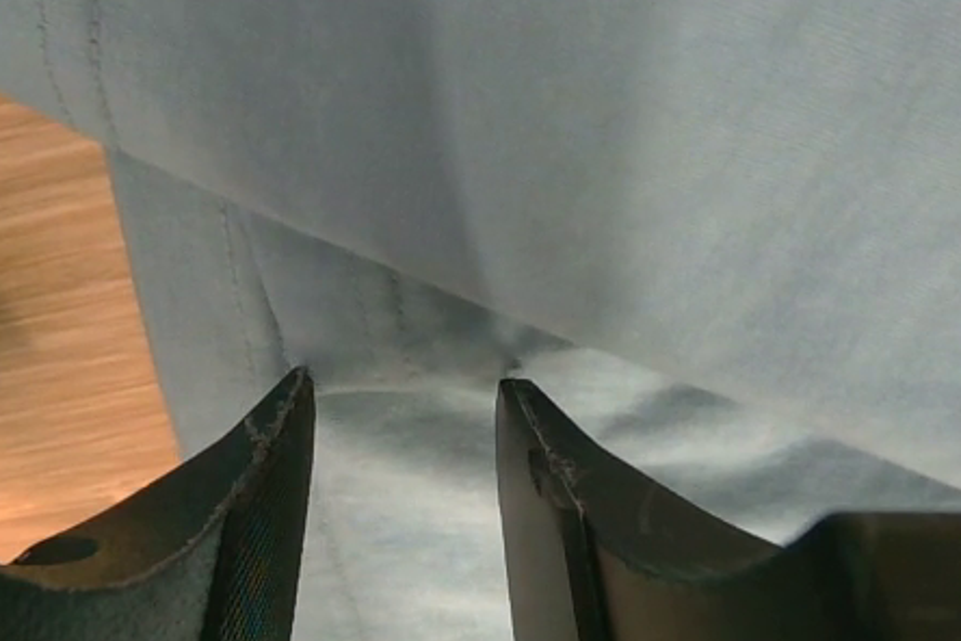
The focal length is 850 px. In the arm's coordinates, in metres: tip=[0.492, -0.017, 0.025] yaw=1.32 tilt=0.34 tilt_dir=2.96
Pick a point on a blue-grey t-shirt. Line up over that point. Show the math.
Blue-grey t-shirt: pixel (600, 42)
Going straight down, the gripper lands at: (410, 375)
Offset right in the picture ≈ 0.025 m
Offset up in the picture ≈ 0.065 m
Picture right, in the arm's axes = (cos(yaw), sin(yaw)) = (cos(1.32), sin(1.32)) = (0.248, 0.969)
Picture up, in the arm's axes = (-sin(yaw), cos(yaw)) = (-0.969, 0.248)
Move = offset right * picture right + offset up * picture up = 0.025 * (0.248, 0.969) + 0.065 * (-0.969, 0.248) = (-0.057, 0.040) m
Goal = tip + move = (0.492, -0.017) + (-0.057, 0.040) = (0.435, 0.023) m
Distance to move = sqrt((-0.057)^2 + 0.040^2) = 0.070 m
Lined up to begin with (within 0.02 m)? 0.070 >= 0.02, so no
